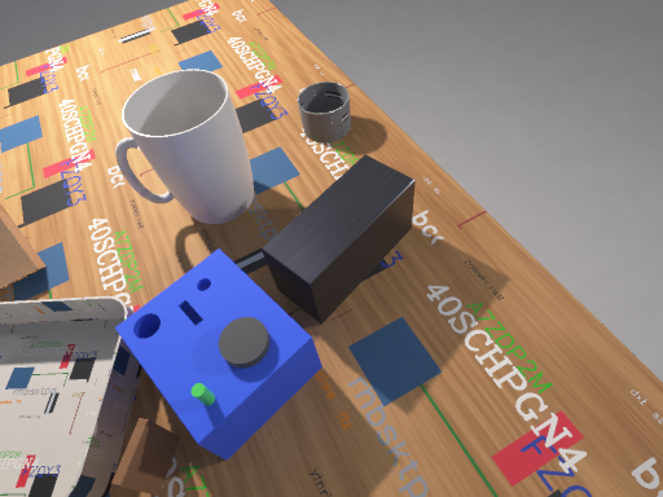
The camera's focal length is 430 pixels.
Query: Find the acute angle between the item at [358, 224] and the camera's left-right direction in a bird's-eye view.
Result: Approx. 48°
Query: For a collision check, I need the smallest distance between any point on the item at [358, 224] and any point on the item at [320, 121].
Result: Approx. 11.2 cm
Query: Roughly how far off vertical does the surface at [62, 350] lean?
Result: Approx. 90°
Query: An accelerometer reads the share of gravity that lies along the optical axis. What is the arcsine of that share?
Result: Approx. 55°
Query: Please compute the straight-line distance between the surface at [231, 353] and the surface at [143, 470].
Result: Approx. 10.2 cm
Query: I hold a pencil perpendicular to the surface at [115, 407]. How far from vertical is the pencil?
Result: Approx. 90°
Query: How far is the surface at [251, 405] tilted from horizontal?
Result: Approx. 90°
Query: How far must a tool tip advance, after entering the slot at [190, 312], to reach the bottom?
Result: Approx. 1.3 cm
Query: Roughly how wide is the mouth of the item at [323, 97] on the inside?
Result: Approx. 6.1 cm
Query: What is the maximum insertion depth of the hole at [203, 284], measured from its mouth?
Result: Approx. 0.7 cm
